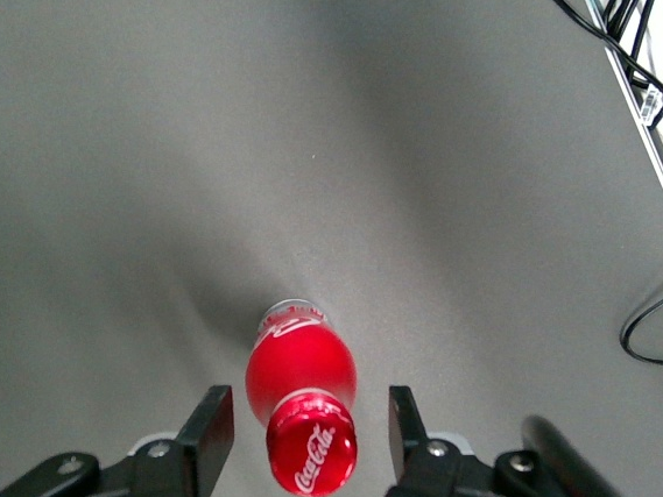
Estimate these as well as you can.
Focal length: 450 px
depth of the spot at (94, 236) 11.3 inches
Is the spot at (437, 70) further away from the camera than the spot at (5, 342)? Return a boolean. true
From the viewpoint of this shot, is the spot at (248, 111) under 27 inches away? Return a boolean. true
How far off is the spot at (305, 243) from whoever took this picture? 12.1 inches
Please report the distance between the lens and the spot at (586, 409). 13.6 inches
